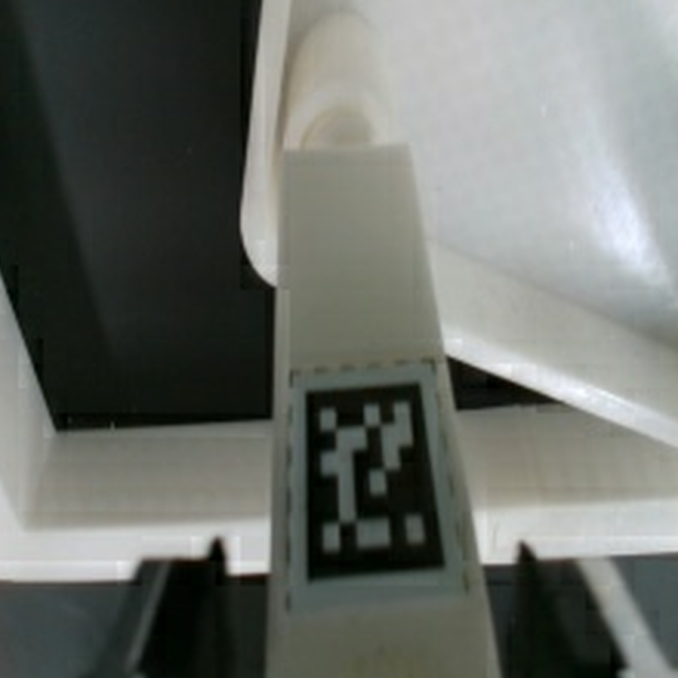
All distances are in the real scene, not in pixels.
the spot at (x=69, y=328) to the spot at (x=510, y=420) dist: 18.2cm
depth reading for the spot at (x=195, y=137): 16.3cm
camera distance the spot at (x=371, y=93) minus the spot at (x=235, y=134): -3.0cm
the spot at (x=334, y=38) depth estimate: 13.9cm
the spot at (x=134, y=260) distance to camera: 18.2cm
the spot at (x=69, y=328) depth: 19.5cm
